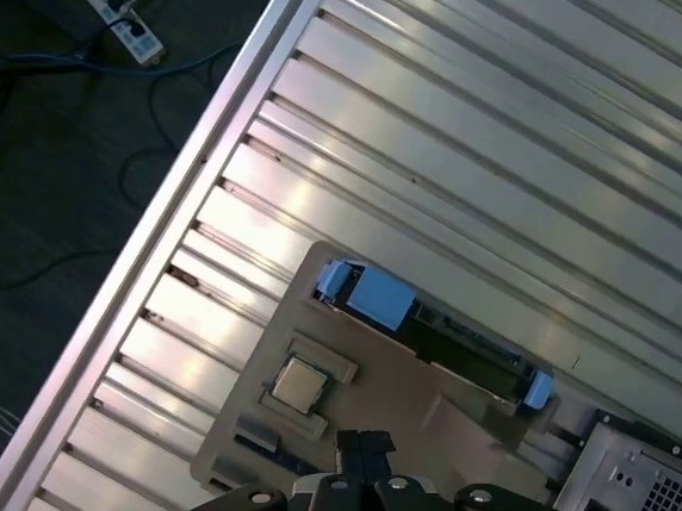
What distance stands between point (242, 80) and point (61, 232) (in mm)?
1026

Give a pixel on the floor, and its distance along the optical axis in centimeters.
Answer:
(59, 156), 119.2 centimeters

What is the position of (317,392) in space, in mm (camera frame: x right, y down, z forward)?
(-17, 102, 347)

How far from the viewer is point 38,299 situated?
1172 mm

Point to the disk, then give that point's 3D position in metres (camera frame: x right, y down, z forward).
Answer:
(451,332), at (0.051, 0.036, 0.220)

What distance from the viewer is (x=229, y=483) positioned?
329 millimetres

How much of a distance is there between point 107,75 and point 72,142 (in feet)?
0.642

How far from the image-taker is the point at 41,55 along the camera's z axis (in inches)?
42.77

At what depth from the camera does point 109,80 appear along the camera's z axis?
1212 millimetres

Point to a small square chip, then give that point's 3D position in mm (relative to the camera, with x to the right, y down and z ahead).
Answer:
[298, 384], at (-31, 95, 346)

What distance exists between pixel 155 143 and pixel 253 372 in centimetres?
102.1

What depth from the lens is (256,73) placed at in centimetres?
38.5

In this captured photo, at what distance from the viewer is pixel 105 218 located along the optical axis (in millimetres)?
1192

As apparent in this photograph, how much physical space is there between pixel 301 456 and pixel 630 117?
0.382 meters

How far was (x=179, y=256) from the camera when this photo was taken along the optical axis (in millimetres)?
369

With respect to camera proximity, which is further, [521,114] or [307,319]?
[521,114]

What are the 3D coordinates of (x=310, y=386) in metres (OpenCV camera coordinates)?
(-0.023, 0.097, 0.347)

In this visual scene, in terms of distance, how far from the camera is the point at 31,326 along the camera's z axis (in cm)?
116.7

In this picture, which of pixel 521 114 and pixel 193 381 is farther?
pixel 521 114
